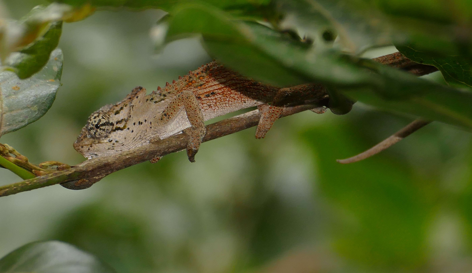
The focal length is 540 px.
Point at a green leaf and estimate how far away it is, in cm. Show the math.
Location: (35, 53)
Edges: (15, 72), (62, 28)
Apparent size = √((62 - 15)² + (72 - 28)²) = 64 px
True size ≈ 1.5 cm
Depth = focal length · true size / apparent size = 540 · 1.5 / 64 = 12.7 cm
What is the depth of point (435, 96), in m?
0.111
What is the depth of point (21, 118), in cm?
15.7
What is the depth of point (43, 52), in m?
0.127
